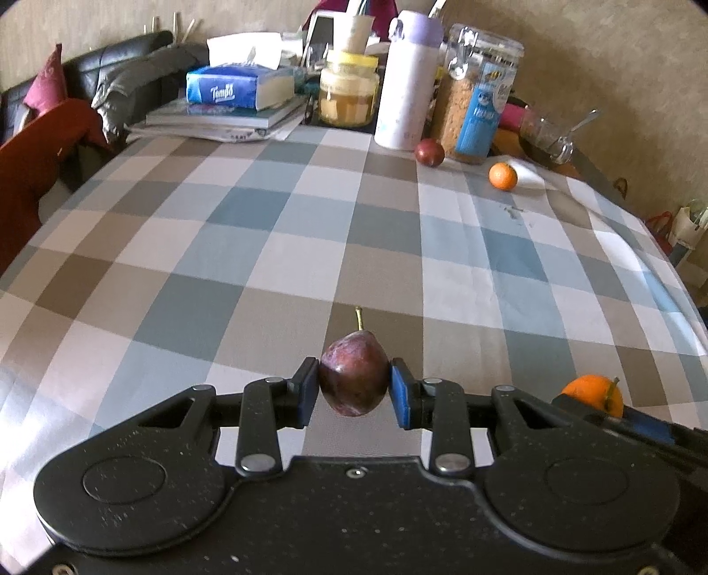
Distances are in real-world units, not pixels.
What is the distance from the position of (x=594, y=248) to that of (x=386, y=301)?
292mm

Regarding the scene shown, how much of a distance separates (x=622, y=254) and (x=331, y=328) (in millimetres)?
388

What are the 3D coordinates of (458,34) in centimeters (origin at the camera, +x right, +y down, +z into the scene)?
(12.3, -30.9, 29.9)

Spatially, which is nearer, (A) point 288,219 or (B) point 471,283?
(B) point 471,283

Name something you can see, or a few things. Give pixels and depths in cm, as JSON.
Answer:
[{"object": "dark plum", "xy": [352, 380], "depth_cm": 12.9}, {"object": "checked tablecloth", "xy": [309, 265], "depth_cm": 24.4}, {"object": "jars", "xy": [478, 95], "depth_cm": 33.5}]

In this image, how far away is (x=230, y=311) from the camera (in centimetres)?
20.6

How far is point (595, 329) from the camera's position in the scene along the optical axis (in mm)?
237

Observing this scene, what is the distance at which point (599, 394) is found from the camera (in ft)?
0.420

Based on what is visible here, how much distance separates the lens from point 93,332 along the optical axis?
6.91 inches

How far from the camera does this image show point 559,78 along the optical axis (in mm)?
1084

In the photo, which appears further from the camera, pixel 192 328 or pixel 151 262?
pixel 151 262

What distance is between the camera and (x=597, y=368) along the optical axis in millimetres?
208

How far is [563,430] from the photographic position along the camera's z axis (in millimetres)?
62

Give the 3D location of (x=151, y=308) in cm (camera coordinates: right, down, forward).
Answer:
(-14.3, 1.4, 19.7)

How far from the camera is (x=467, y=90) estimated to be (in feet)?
1.108

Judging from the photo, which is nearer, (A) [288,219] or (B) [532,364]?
(B) [532,364]

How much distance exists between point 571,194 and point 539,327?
0.301 metres

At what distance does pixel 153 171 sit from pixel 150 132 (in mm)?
152
